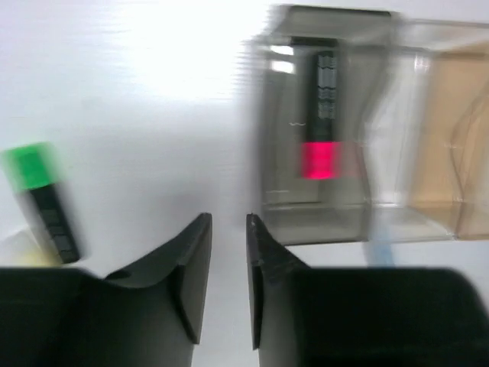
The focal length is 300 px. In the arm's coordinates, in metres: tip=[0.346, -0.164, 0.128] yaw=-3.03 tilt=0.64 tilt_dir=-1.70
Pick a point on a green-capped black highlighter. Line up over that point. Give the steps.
Green-capped black highlighter: pixel (27, 164)
Spot straight below the gripper: (210, 170)
Offset right in the picture: about -0.146 m
Offset up in the picture: about 0.010 m
Picture right, in the arm's axes = (cos(yaw), sin(yaw)) = (cos(-3.03), sin(-3.03)) = (-0.994, -0.111)
Picture up, in the arm's axes = (-sin(yaw), cos(yaw)) = (0.111, -0.994)
Move = offset right * picture right + offset up * picture up = -0.146 * (-0.994, -0.111) + 0.010 * (0.111, -0.994) = (0.146, 0.006) m
Target = tip + move = (0.346, -0.164) + (0.146, 0.006) = (0.492, -0.158) m
Length of the move = sqrt(0.146^2 + 0.006^2) = 0.146 m
Already lined up (within 0.02 m)? 0.146 >= 0.02, so no
